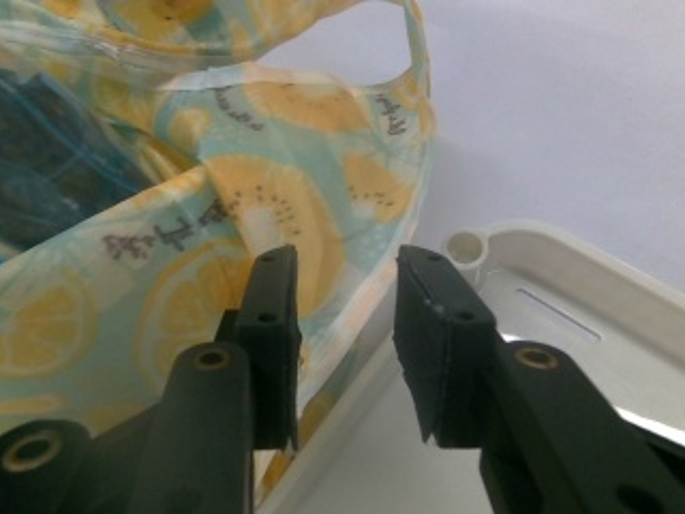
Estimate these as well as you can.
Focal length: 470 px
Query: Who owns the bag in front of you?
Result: I can't tell who owns the bag from this photo.
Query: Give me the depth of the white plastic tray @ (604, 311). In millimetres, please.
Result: around 186 mm
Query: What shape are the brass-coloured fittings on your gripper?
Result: Round, like rings
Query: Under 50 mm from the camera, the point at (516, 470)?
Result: no
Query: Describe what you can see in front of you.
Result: Your black gripper jaws are open above a fruit-patterned bag with something dark blue inside, next to a whitish plastic tray on a pale surface.
